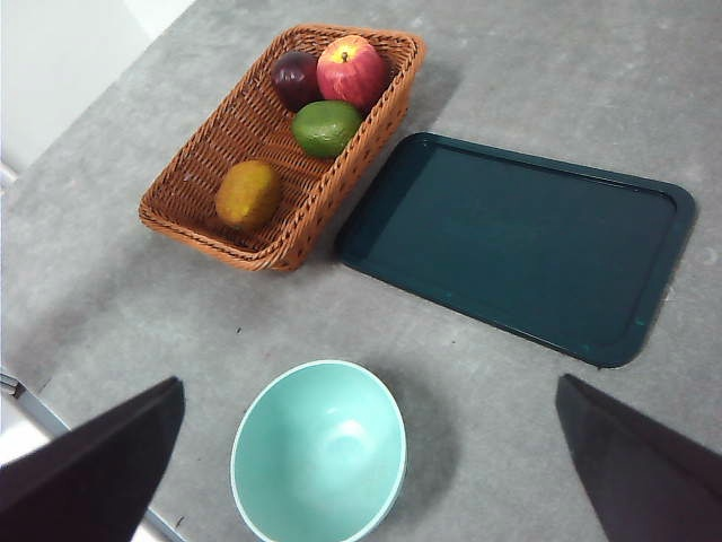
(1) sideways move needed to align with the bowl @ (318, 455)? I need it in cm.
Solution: Estimate: 4cm left.
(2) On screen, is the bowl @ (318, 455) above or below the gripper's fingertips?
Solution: The bowl @ (318, 455) appears below the gripper's fingertips in the picture.
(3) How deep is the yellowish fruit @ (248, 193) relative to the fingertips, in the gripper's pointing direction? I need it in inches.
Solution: Roughly 14in ahead of the tips.
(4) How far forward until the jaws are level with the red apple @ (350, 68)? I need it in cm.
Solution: It's 42cm.
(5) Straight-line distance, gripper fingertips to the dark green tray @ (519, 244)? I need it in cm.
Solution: Looks like 32cm.
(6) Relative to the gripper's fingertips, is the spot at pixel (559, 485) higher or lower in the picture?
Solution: In the picture, the spot at pixel (559, 485) appears lower than the gripper's fingertips.
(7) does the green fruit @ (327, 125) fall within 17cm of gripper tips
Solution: No
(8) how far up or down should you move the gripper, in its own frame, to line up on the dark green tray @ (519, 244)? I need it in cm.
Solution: Move the gripper 6cm down.
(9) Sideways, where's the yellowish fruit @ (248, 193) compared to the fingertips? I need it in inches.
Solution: Roughly 4in left for the yellowish fruit @ (248, 193).
